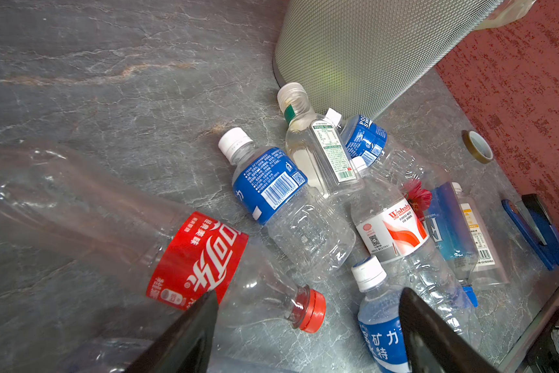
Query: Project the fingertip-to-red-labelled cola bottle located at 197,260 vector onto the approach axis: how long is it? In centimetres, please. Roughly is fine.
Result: 5 centimeters
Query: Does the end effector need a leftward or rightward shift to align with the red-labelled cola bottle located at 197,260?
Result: Left
